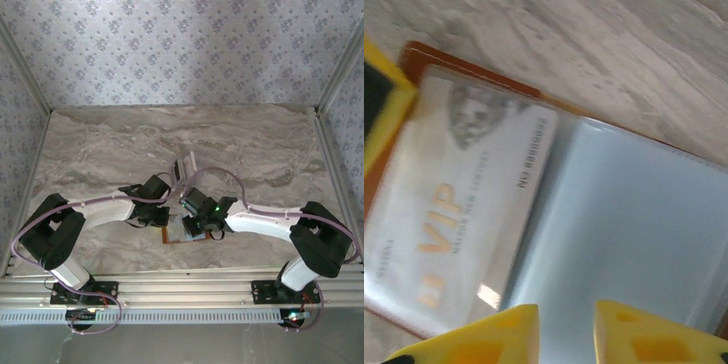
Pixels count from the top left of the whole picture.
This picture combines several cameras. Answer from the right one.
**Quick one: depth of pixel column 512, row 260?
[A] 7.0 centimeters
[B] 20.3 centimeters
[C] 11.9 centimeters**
[C]

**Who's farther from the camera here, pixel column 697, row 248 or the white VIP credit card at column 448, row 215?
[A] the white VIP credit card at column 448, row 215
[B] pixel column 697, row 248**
[A]

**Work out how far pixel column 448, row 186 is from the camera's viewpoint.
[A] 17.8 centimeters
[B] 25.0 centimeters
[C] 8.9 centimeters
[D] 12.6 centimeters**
[D]

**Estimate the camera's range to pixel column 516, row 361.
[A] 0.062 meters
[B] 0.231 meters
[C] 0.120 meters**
[A]

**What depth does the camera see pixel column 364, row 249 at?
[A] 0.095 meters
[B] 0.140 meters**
[B]

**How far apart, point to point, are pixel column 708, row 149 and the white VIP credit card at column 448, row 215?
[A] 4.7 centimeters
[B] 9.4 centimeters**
[B]

